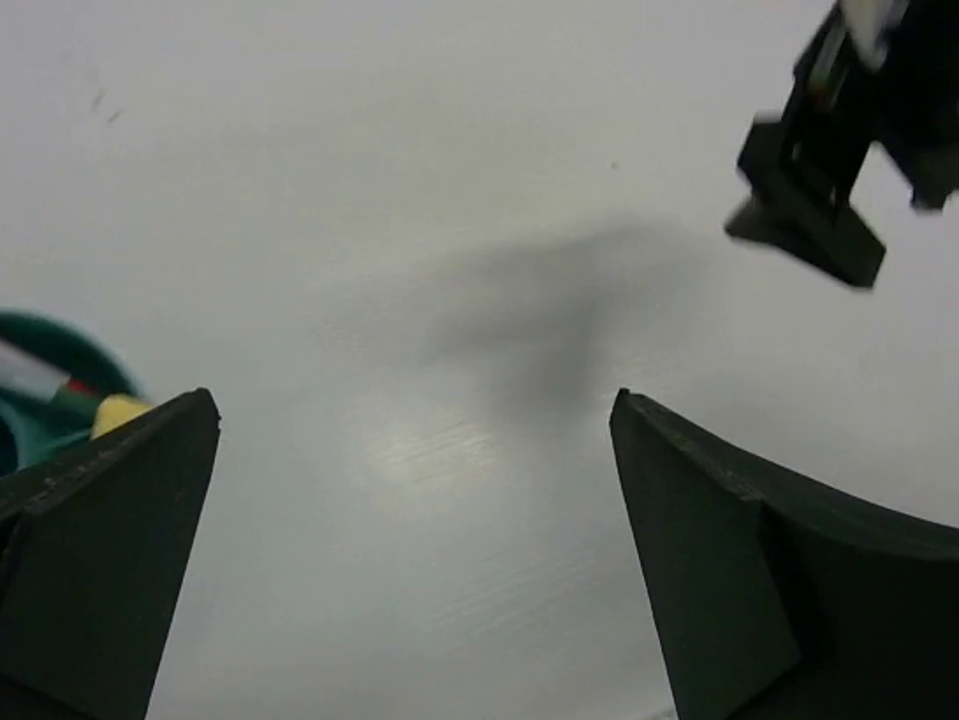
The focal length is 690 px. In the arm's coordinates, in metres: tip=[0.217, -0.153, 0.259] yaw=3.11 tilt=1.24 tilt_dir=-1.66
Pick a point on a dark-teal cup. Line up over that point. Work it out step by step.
Dark-teal cup: pixel (29, 337)
Where the gripper would land: (354, 518)
Gap right in the image ≈ -0.156 m
Gap up in the image ≈ 0.071 m
Image right, in the arm's axes = (cos(yaw), sin(yaw)) = (cos(3.11), sin(3.11)) = (-1.000, 0.032)
Image up, in the arm's axes = (-sin(yaw), cos(yaw)) = (-0.032, -1.000)
Move = gap right × image right + gap up × image up = -0.156 × (-1.000, 0.032) + 0.071 × (-0.032, -1.000) = (0.154, -0.076) m
Target = tip + move = (0.217, -0.153) + (0.154, -0.076) = (0.371, -0.229) m
Distance to move = √(0.154² + (-0.076)²) = 0.172 m
Lined up to begin with (within 0.02 m)? 0.172 ≥ 0.02, so no
